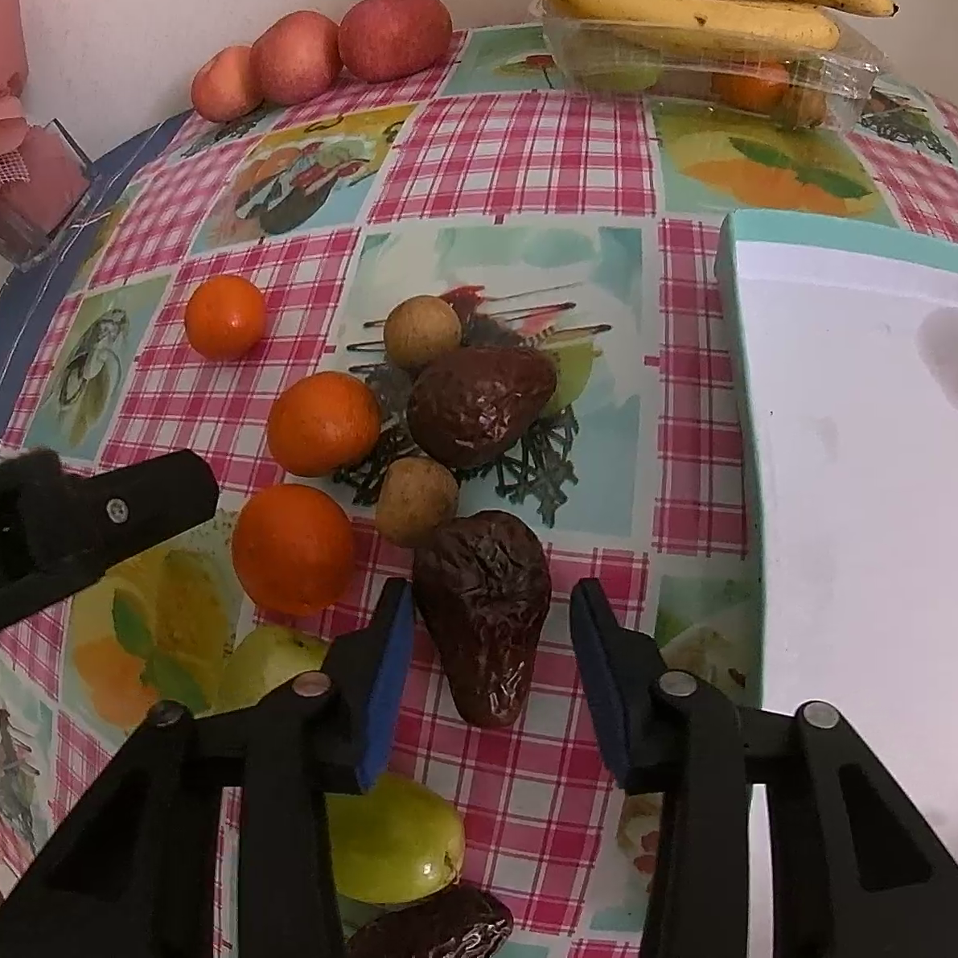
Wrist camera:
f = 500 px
Question: Give the depth of the dark wrinkled avocado at pixel column 474, row 400 relative to the camera. I need it in centimetres. Roughly is fine. Leave out the unit.
Answer: 13

Question: Could a parallel gripper set to 1.5 cm close around the dark wrinkled avocado at pixel column 474, row 400?
Answer: No.

